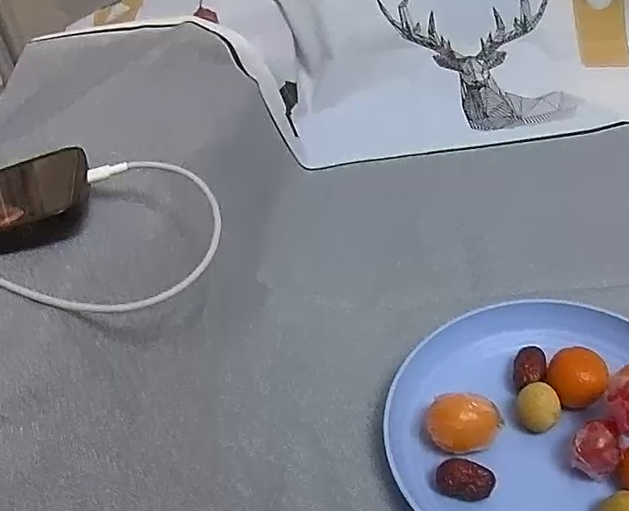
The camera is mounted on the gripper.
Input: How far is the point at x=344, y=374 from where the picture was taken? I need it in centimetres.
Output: 39.4 cm
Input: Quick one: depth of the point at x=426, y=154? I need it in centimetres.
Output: 60.8 cm
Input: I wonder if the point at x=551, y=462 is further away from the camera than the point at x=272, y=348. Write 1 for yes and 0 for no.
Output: 0
